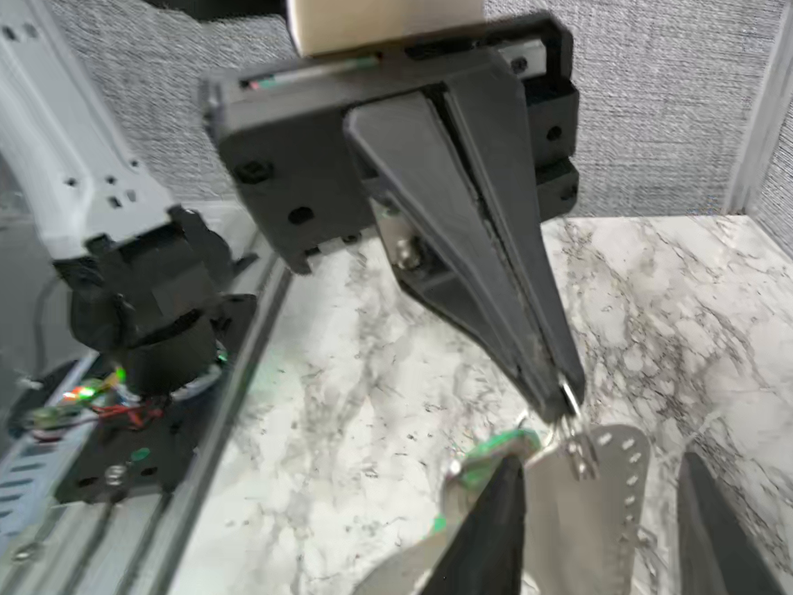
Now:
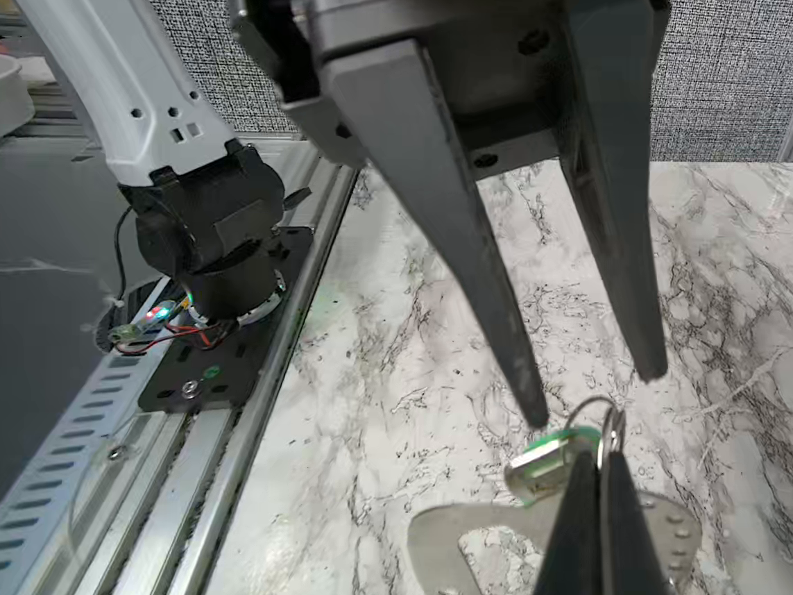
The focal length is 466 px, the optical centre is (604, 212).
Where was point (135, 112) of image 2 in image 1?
[71, 181]
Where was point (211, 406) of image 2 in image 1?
[138, 491]
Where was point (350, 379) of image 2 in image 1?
[295, 452]
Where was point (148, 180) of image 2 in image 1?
[82, 251]
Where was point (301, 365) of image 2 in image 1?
[242, 440]
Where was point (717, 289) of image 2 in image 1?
[668, 339]
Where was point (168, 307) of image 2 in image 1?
[92, 387]
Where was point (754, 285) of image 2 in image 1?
[703, 333]
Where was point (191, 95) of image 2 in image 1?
[132, 163]
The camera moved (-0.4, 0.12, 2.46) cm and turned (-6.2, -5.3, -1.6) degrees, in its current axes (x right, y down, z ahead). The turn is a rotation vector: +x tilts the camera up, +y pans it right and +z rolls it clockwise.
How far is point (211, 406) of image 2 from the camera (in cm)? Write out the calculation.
In image 1: (138, 491)
Lens distortion: small, but non-square pixels can throw off triangulation
Depth by eye ~ 35.8 cm
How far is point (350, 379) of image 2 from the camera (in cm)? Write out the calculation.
In image 1: (295, 452)
Lens distortion: small, but non-square pixels can throw off triangulation
Depth by eye ~ 39.3 cm
